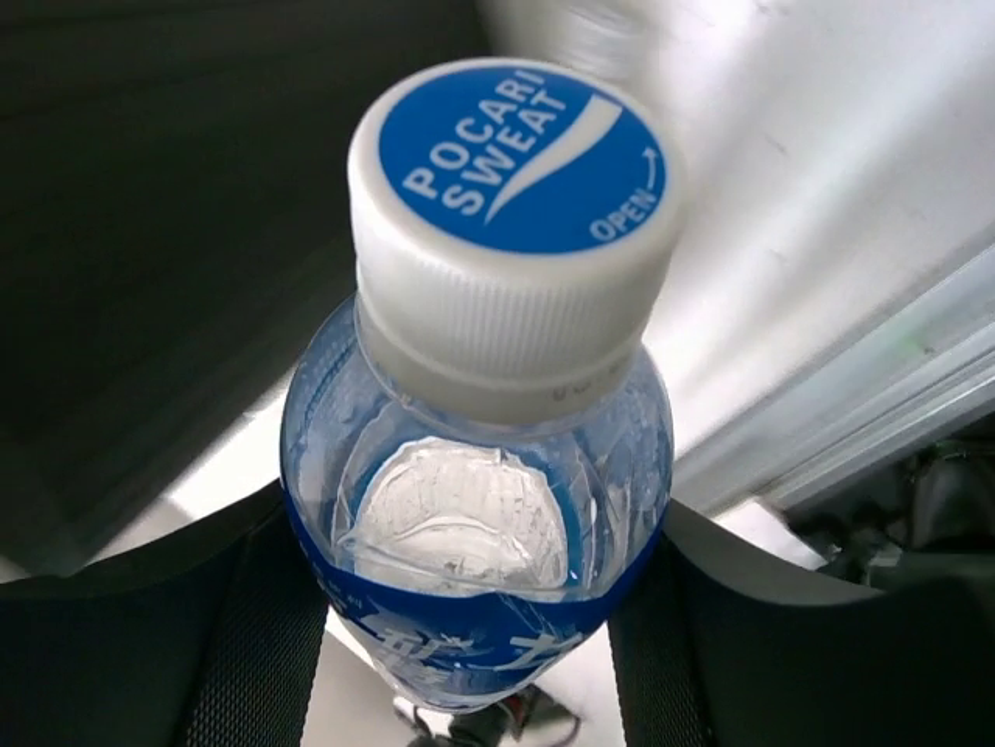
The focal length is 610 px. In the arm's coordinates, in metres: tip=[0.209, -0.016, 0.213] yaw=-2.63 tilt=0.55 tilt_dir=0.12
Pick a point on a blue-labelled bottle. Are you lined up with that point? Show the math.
Blue-labelled bottle: at (478, 439)
Going straight down, the gripper lands at: (698, 185)
Error right in the image ≈ 0.029 m (as if seen from straight overhead; perspective puts the point's pixel left of the landing spot)
Error up in the image ≈ 0.056 m (as if seen from straight overhead; perspective puts the point's pixel below the landing spot)
Image right, in the arm's axes = (cos(yaw), sin(yaw)) = (cos(-2.63), sin(-2.63)) = (-0.872, -0.490)
Image up, in the arm's axes = (-sin(yaw), cos(yaw)) = (0.490, -0.872)
Move = error right * image right + error up * image up = 0.029 * (-0.872, -0.490) + 0.056 * (0.490, -0.872) = (0.002, -0.063) m
Goal = tip + move = (0.209, -0.016) + (0.002, -0.063) = (0.211, -0.079) m
Distance to move = sqrt(0.002^2 + (-0.063)^2) = 0.063 m
Lined up (within 0.02 m)? 0.063 >= 0.02, so no
